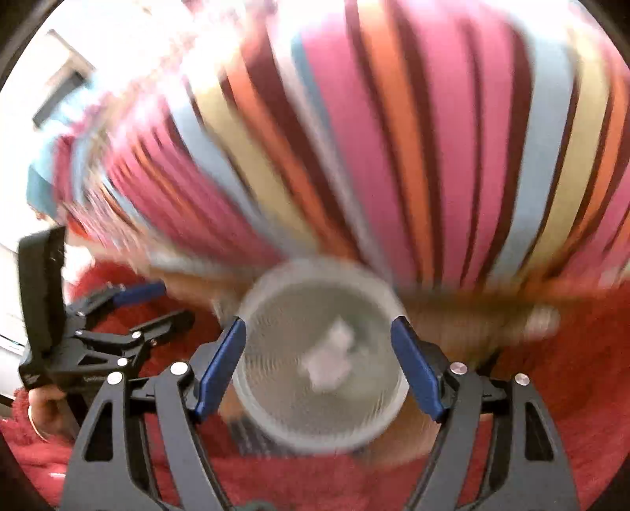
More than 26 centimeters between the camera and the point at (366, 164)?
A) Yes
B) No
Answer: B) No
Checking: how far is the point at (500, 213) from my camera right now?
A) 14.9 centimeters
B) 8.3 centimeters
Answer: A) 14.9 centimeters
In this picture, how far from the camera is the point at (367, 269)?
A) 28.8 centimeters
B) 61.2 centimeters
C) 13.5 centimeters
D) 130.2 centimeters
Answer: A) 28.8 centimeters
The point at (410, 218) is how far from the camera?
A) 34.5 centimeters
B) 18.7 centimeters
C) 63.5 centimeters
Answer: B) 18.7 centimeters
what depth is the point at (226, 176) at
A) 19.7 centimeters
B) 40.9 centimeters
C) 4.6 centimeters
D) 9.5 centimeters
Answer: A) 19.7 centimeters
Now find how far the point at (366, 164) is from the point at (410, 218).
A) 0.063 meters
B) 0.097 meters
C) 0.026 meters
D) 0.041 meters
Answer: A) 0.063 meters
